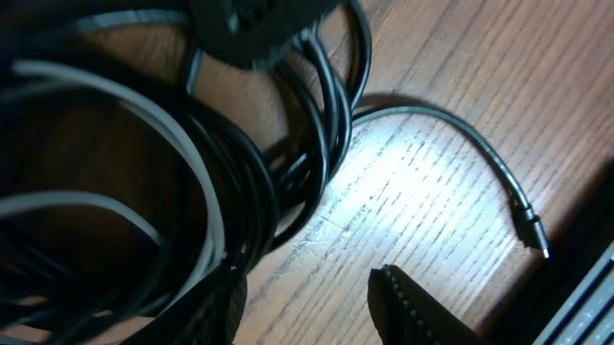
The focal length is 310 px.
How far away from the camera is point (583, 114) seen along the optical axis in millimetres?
147

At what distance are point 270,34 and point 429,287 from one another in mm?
140

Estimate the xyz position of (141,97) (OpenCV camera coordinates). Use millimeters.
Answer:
(-51, -23, 95)

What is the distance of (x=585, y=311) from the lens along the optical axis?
0.16 m

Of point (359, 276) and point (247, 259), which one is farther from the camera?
point (359, 276)

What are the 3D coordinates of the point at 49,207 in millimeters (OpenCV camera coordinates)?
(-88, 12, 105)

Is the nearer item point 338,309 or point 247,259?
point 247,259

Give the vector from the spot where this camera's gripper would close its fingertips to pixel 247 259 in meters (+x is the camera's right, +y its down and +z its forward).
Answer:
(-0.022, -0.001, 0.022)

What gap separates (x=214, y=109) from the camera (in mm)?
105

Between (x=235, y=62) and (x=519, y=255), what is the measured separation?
6.69 inches

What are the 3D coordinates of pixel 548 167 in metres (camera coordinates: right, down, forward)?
(0.117, -0.003, 0.151)

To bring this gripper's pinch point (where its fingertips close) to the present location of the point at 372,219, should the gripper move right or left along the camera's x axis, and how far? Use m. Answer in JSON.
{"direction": "right", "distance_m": 0.029}

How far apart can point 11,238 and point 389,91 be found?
143 mm

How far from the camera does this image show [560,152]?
0.15 m

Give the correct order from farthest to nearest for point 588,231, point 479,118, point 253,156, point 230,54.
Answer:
point 588,231 > point 479,118 > point 253,156 > point 230,54

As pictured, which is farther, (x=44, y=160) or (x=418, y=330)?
(x=44, y=160)

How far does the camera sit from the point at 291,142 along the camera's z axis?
0.12 meters

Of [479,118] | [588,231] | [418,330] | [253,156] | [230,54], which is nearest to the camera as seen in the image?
[418,330]

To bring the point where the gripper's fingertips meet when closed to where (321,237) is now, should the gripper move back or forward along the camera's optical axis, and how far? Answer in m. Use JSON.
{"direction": "forward", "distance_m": 0.039}

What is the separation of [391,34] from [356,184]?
0.196 ft

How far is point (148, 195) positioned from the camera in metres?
0.11

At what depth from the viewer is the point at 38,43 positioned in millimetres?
93

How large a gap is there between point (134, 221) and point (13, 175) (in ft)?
0.13

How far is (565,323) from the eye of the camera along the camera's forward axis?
0.518ft

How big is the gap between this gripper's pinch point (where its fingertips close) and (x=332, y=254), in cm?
4.4

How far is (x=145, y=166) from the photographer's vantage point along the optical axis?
0.11 metres
